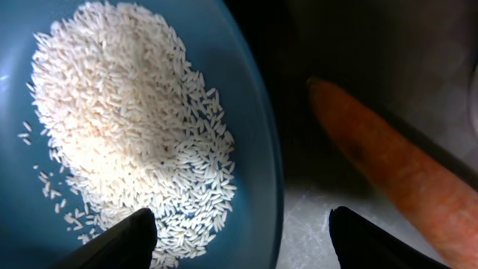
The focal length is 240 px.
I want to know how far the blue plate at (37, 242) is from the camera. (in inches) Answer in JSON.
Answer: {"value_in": 6.1}
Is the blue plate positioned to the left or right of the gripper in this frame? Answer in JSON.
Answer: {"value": "left"}
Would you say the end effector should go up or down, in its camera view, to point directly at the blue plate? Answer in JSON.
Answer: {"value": "down"}
